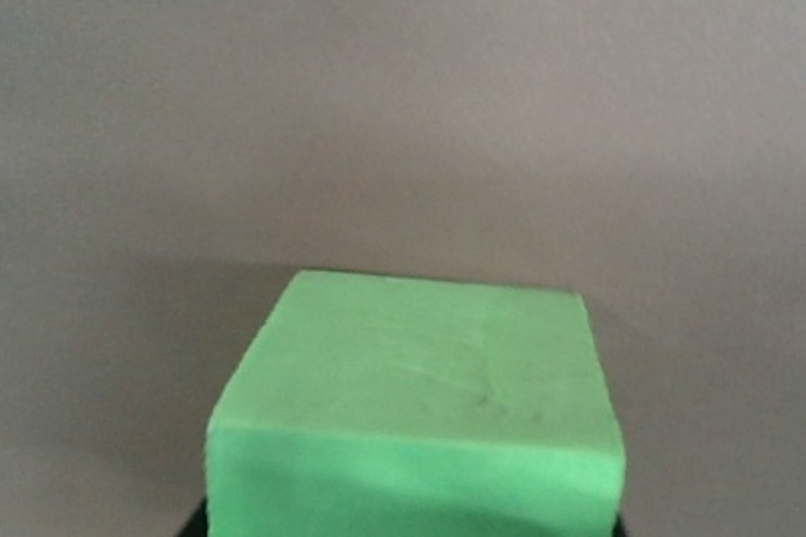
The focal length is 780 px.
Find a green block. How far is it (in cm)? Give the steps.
Pixel: (413, 439)
Edges: (208, 491), (620, 491)
Span in pixels = 620 - 208 = 412 px
Physical span: about 5.9 cm
Depth = focal length * physical span / span in pixels = 780 * 5.9 / 412 = 11.2 cm
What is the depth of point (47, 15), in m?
0.146
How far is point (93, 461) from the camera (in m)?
0.187
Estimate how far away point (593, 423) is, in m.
0.117
